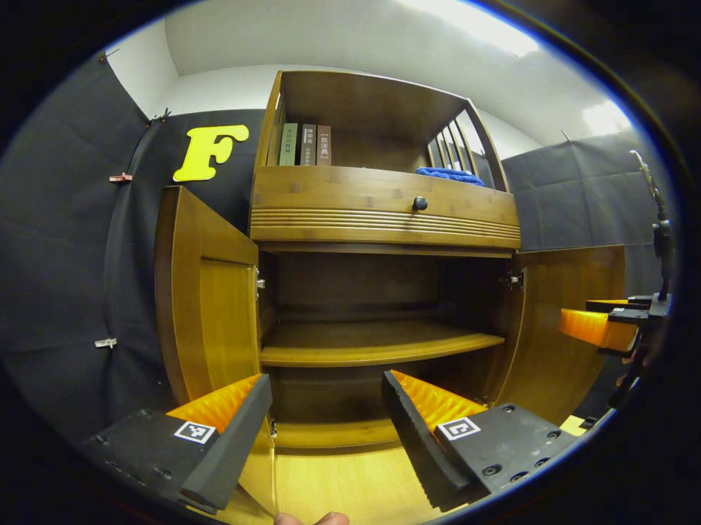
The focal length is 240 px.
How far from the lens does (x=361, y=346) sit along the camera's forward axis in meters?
0.460

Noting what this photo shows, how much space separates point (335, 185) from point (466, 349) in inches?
17.75

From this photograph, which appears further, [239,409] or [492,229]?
[492,229]

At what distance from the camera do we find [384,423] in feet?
1.666

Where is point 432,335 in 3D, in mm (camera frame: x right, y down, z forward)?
(204, 200, 520)

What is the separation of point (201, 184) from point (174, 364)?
33.92 inches

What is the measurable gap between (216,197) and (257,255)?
551 mm

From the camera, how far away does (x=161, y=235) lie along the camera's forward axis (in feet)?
0.259

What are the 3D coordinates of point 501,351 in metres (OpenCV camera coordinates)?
(0.369, 0.234, 0.436)

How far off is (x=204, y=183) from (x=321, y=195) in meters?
0.621

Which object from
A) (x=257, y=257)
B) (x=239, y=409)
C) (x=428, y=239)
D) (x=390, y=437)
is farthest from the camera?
(x=390, y=437)

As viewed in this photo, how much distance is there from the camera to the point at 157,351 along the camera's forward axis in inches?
23.88

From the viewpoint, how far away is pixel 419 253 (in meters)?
0.402

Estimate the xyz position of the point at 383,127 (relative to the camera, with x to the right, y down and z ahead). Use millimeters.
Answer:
(141, -572, 738)

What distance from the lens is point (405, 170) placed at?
0.831 m

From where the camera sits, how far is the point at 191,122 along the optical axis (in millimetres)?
668

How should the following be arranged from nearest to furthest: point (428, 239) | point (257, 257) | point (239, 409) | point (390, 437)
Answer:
point (239, 409)
point (257, 257)
point (428, 239)
point (390, 437)

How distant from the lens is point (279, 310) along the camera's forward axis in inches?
26.76

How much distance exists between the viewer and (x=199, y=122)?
0.683 m

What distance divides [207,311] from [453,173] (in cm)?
59.6

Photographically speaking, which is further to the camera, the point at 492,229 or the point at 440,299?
the point at 440,299

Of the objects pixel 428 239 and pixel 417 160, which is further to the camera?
pixel 417 160

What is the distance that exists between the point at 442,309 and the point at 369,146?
0.737 meters
